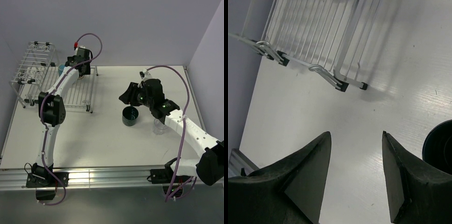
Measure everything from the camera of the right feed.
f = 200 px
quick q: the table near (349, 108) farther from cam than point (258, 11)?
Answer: no
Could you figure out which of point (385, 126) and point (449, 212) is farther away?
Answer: point (385, 126)
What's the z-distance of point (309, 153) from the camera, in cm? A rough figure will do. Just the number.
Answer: 10
